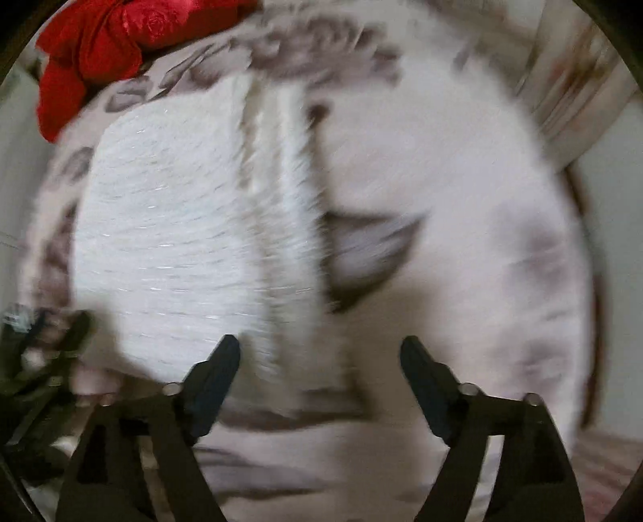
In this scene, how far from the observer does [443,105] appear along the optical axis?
21.7cm

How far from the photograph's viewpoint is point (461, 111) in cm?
21.8

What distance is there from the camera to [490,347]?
0.534ft

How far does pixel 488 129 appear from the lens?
21.6 centimetres

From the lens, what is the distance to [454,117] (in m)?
0.21
